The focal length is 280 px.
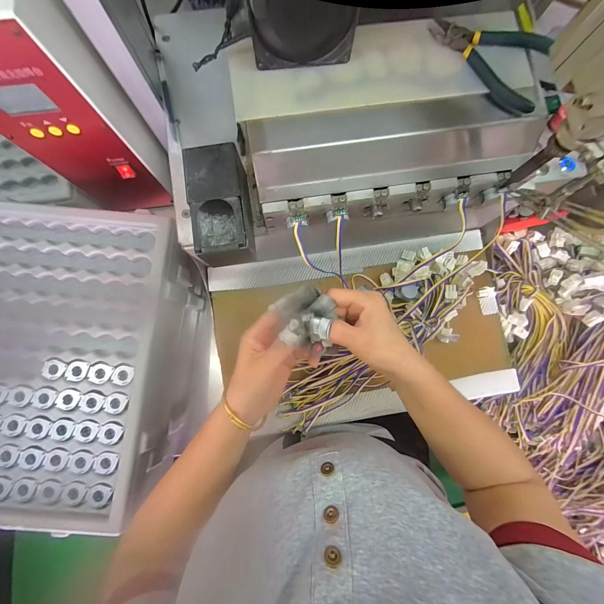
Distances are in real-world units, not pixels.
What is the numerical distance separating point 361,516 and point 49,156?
523mm

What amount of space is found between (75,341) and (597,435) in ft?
3.171

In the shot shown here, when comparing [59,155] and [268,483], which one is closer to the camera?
[268,483]

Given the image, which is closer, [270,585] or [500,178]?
[270,585]

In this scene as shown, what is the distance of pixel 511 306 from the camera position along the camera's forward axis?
465 mm

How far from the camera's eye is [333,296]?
27.4 centimetres

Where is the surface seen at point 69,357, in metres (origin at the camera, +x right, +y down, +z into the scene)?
(-0.301, 0.071, 0.360)

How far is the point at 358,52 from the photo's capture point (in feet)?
0.908

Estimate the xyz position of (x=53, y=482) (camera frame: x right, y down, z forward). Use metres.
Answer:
(-0.305, 0.222, 0.342)

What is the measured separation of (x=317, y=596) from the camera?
174mm

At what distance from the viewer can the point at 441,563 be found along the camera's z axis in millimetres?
181

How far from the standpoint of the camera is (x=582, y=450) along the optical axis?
0.576 metres

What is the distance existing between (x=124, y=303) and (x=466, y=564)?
0.431 meters

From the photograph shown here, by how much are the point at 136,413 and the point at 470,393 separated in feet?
1.596

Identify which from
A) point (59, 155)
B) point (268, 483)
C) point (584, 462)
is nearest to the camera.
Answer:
point (268, 483)

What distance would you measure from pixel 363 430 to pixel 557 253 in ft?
1.436

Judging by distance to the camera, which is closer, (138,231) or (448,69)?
(448,69)

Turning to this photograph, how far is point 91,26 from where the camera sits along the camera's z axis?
26.4 centimetres

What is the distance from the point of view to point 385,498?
216 millimetres

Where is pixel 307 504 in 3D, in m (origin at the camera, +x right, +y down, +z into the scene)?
(0.004, 0.162, 0.223)

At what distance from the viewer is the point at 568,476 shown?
1.891 ft

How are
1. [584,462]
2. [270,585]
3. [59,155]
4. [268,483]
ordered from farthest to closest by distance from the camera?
1. [584,462]
2. [59,155]
3. [268,483]
4. [270,585]

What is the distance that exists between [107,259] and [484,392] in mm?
597
